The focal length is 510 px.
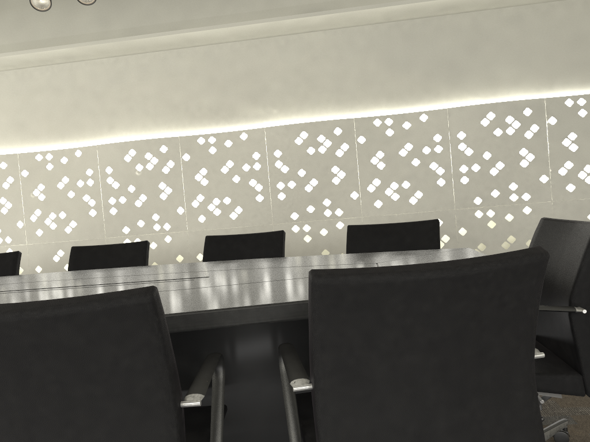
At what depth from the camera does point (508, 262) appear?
0.84 m

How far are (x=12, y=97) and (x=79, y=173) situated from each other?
30.7 inches

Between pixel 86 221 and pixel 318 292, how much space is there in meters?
3.15

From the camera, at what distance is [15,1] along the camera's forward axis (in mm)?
3666

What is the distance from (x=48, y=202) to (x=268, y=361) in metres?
2.82

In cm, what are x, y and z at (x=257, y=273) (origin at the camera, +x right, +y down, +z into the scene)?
(-12, 17, 164)

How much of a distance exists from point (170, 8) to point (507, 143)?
243cm

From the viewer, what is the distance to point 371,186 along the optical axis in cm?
342

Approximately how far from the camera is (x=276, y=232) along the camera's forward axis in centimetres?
243

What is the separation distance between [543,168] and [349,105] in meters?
1.30

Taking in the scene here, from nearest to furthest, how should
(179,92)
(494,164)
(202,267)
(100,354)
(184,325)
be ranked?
(100,354)
(184,325)
(202,267)
(494,164)
(179,92)

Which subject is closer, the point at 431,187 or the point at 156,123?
the point at 431,187

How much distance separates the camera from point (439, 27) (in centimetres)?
333

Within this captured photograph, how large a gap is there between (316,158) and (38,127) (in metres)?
2.03

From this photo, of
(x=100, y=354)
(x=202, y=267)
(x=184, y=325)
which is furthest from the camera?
(x=202, y=267)

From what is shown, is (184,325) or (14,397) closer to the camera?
(14,397)

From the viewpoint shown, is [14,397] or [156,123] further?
[156,123]

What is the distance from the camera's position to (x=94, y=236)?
11.7 feet

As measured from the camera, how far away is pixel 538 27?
3257mm

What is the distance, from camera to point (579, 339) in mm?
1303

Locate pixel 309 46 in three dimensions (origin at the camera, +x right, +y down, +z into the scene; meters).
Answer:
(0.10, -1.17, 3.43)

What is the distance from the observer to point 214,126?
353 cm

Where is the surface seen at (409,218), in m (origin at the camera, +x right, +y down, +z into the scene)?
(0.74, -0.02, 3.31)
